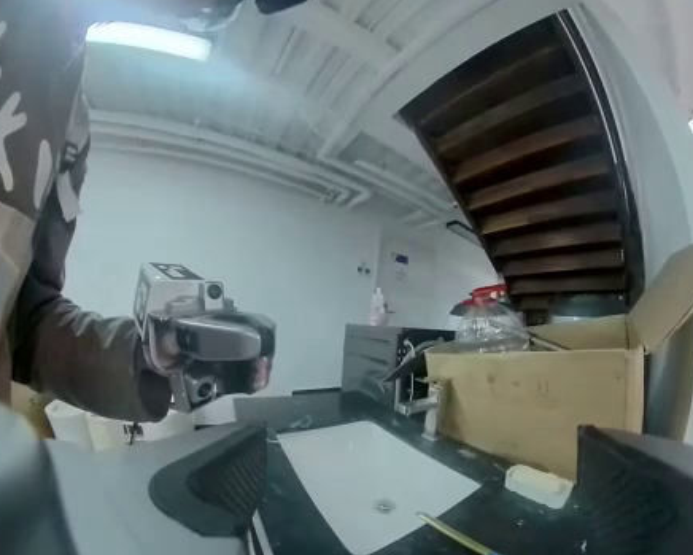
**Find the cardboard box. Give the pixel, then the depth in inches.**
(536,384), 13.4 inches

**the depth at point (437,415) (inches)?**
20.9 inches

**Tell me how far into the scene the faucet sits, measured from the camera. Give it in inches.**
20.6 inches

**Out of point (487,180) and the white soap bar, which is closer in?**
the white soap bar

